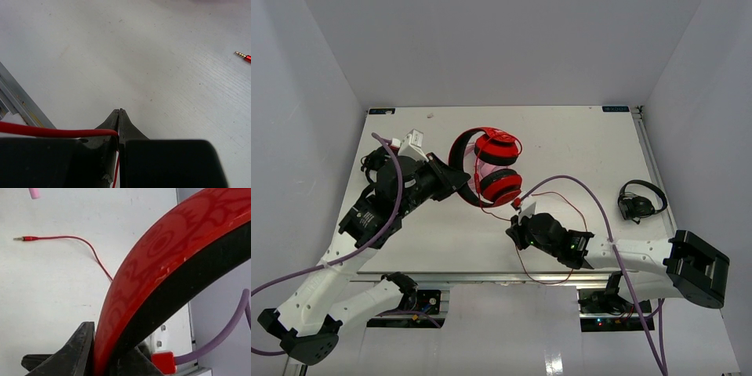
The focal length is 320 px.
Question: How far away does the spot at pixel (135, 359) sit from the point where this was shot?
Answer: 0.094 meters.

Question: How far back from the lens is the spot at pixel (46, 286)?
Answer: 0.508 meters.

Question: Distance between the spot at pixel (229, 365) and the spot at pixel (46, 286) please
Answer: 0.552 meters.

